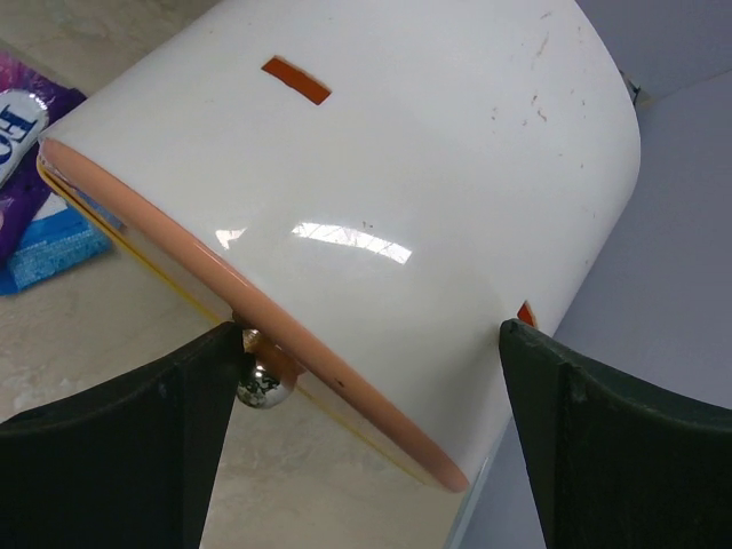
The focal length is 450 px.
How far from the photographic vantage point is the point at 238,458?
347 millimetres

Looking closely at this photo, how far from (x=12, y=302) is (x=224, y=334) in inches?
9.98

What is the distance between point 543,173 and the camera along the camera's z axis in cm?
15.4

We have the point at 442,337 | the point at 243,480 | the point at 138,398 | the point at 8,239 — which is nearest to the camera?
the point at 138,398

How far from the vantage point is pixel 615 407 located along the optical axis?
78mm

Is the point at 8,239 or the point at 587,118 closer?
the point at 587,118

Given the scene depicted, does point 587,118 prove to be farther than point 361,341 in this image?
Yes

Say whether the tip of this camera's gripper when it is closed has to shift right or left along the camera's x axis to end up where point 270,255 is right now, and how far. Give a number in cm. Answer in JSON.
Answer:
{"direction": "left", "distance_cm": 2.5}

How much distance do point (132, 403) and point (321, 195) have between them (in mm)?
67

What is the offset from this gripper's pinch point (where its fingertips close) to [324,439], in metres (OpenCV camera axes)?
(-0.040, 0.117, 0.225)

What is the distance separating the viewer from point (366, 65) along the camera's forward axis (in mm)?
132

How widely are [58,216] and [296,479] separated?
0.263 m

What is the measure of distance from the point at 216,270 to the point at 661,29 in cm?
60.6

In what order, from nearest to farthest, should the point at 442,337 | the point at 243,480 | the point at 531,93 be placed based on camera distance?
the point at 442,337
the point at 531,93
the point at 243,480

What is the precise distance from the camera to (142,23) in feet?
1.087

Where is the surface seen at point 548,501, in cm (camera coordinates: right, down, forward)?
(4.3, 5.4, 10.9)

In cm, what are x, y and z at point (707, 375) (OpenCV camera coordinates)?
(26.6, 7.6, 35.3)

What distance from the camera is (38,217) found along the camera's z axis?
296 mm

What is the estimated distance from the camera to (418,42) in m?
0.138

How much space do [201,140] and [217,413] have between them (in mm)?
74

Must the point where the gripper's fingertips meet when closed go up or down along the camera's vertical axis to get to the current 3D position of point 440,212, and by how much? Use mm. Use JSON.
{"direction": "up", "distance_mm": 36}

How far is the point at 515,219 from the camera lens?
0.147m

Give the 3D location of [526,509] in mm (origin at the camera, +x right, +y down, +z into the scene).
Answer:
(144, 216, 419)

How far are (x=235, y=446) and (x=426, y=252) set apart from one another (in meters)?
0.284

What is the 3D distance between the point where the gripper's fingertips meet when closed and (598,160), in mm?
109

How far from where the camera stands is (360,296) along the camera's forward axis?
0.120 m
